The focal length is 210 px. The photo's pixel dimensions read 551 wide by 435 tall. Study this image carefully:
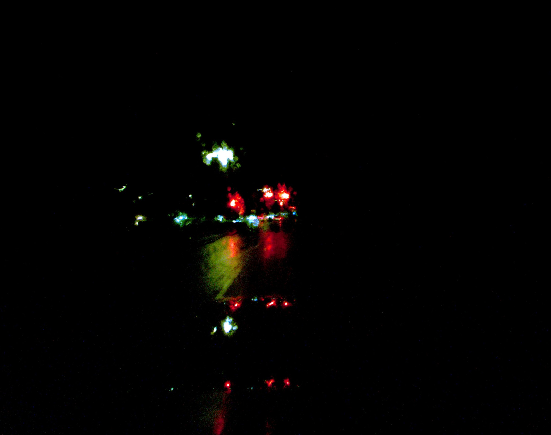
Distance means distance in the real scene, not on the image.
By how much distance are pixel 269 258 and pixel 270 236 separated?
8.25 metres

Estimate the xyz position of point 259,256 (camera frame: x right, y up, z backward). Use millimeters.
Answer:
(-722, -1490, -7663)

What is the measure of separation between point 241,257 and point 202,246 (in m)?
3.79

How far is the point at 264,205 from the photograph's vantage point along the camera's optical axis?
185 ft

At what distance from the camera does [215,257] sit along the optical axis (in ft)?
24.9

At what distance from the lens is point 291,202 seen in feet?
153

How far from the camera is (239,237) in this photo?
571 inches

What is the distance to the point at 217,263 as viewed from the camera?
6.77 m

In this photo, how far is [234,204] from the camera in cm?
3470

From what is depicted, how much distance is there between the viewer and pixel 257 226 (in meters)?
56.2

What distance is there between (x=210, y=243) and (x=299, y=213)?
36132 mm

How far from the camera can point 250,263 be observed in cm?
689

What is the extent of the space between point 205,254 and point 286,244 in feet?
15.0

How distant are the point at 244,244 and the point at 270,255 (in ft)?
11.8

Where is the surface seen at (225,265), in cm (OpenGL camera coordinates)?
(-166, -152, -639)

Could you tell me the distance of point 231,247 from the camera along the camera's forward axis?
390 inches

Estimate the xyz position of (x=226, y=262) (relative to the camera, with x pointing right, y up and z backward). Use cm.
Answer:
(-173, -150, -680)
